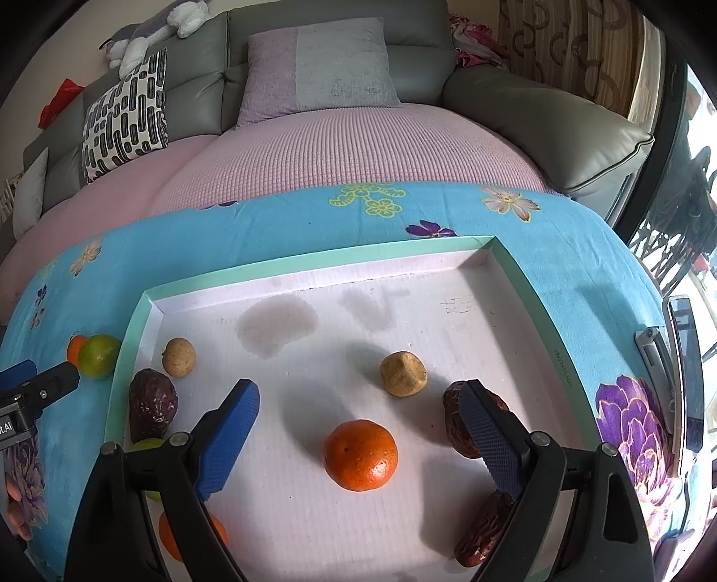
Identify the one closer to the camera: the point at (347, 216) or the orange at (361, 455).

The orange at (361, 455) is the nearer one.

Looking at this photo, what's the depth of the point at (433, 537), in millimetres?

103 mm from the camera.

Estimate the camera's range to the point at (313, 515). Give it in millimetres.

Looks like 114 mm.

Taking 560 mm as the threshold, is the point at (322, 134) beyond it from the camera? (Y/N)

N

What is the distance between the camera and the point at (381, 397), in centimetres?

About 15.4 cm.

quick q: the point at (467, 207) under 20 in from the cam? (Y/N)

Y

